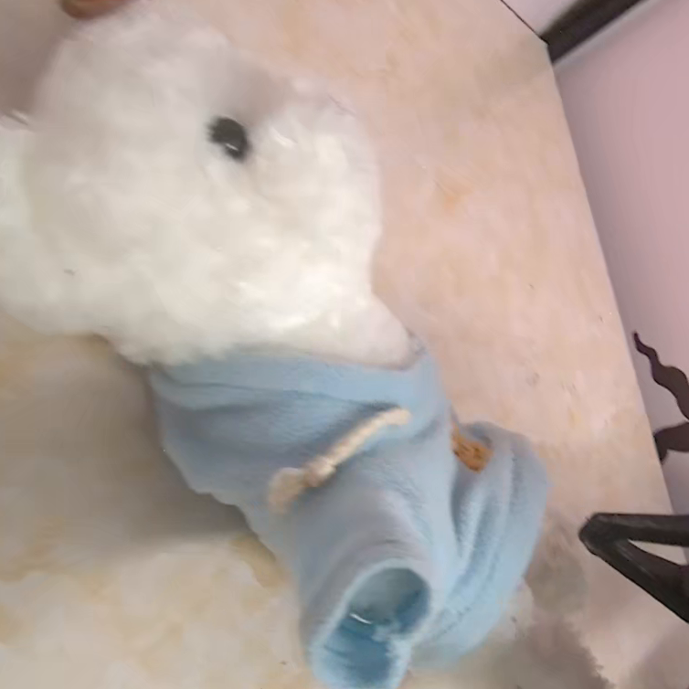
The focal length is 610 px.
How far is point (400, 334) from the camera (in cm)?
24.0
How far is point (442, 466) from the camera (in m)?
0.21
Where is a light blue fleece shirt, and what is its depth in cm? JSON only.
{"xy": [407, 544], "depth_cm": 17.2}
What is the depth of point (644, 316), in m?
0.77
